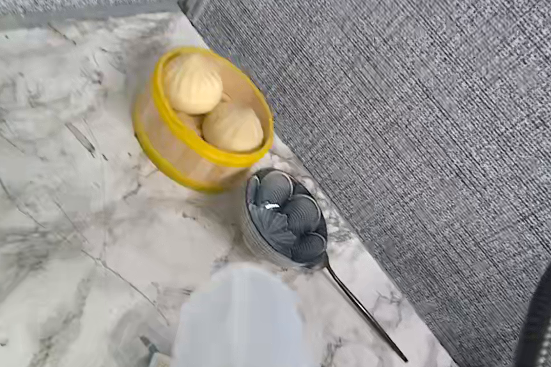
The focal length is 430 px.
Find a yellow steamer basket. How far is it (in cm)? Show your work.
Pixel: (204, 167)
Edges: (149, 80), (255, 163)
Apparent size = sqrt((255 - 149)**2 + (163 - 80)**2) = 135 px
True size ~ 14.4 cm
Depth = focal length * true size / apparent size = 430 * 14.4 / 135 = 45.9 cm
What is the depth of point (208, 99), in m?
0.503
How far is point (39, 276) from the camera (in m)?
0.352
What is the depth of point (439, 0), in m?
0.532
